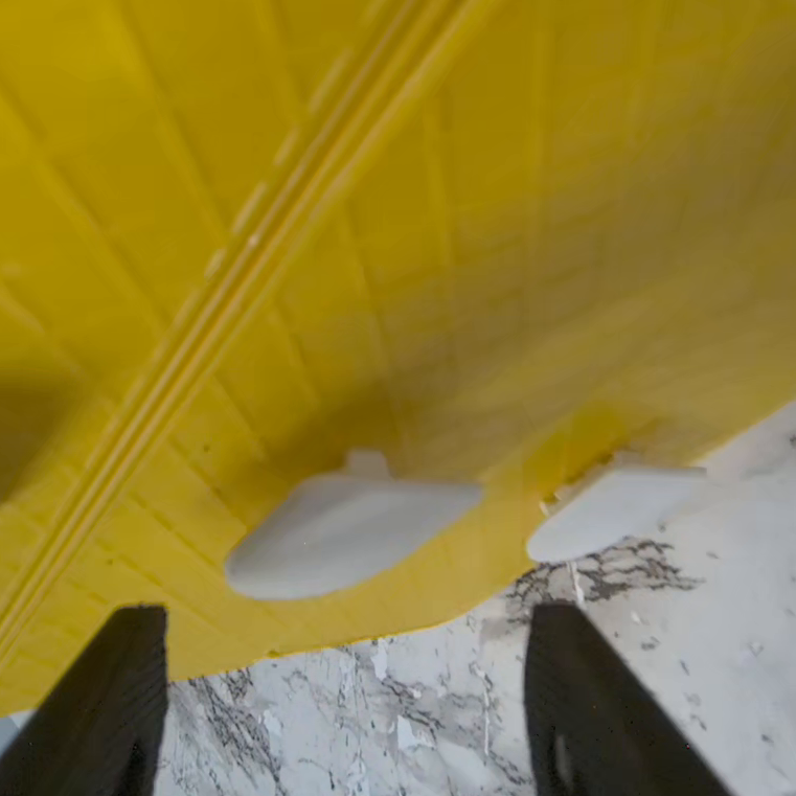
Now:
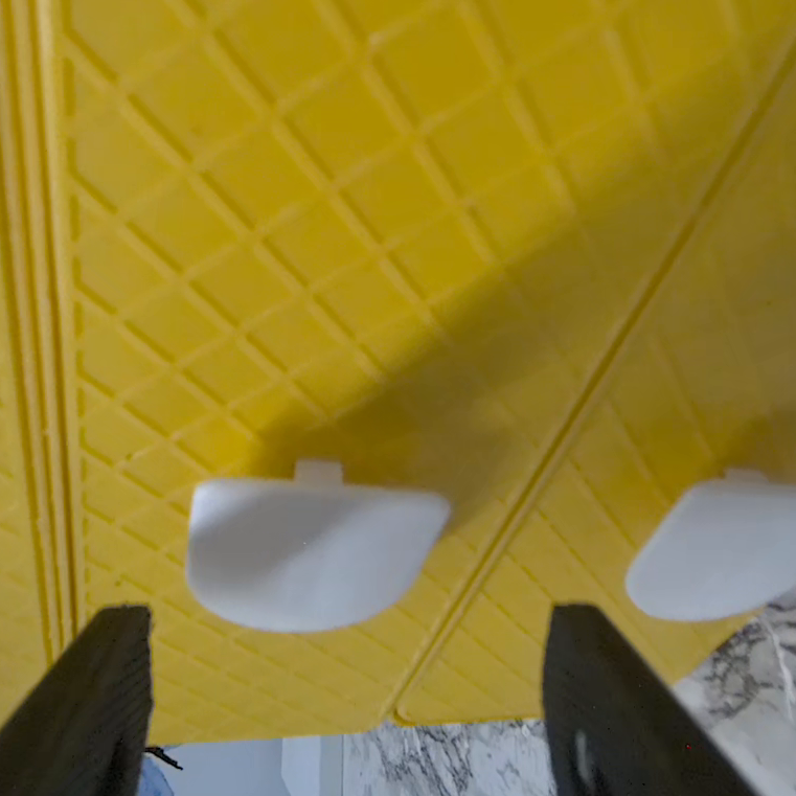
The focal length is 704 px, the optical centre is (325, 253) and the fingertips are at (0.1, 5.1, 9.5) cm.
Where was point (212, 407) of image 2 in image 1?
[313, 404]
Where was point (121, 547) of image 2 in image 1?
[138, 529]
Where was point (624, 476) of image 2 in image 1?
[546, 457]
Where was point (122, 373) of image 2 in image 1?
[255, 376]
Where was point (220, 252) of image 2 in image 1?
[419, 284]
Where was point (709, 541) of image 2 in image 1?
[601, 509]
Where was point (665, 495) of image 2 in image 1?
[567, 471]
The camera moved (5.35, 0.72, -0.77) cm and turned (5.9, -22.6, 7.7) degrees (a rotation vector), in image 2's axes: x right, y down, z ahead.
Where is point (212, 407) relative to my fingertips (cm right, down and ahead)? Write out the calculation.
Same point in image 1: (313, 404)
Lens distortion: small
Corrected for the turn = (313, 404) rotated by (-5.9, 22.6, -7.7) degrees = (637, 479)
Parallax in x = 637 − 212 = 425 px
Pixels from centre = 637 − 325 = 312 px
Depth = (focal length × move right − pixels from centre × move ahead) / parallax = (704 × 5.35 − 312 × (-0.77)) / 425 = (3766.4 − (-240.24)) / 425 = 4006.64 / 425 = 9.4 cm
Right of the camera ≈ -1.5 cm
Down from the camera ≈ 1.9 cm
From the fingertips = (right, down, depth) − fingertips = (-1.5, 1.9, 9.4) − (0.1, 5.1, 9.5) = (-1.6, -3.2, -0.1) cm
Is that point where the fingertips would close? no
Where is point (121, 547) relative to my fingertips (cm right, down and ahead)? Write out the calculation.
Same point in image 1: (138, 529)
Lens distortion: small
Corrected for the turn = (138, 529) rotated by (-5.9, 22.6, -7.7) degrees = (463, 617)
Parallax in x = 463 − 121 = 342 px
Pixels from centre = 463 − 325 = 138 px
Depth = (focal length × move right − pixels from centre × move ahead) / parallax = (704 × 5.35 − 138 × (-0.77)) / 342 = (3766.4 − (-106.26)) / 342 = 3872.66 / 342 = 11.3 cm
Right of the camera ≈ -3.3 cm
Down from the camera ≈ 4.4 cm
From the fingertips = (right, down, depth) − fingertips = (-3.3, 4.4, 11.3) − (0.1, 5.1, 9.5) = (-3.4, -0.7, 1.8) cm
Is that point where the fingertips would close? no
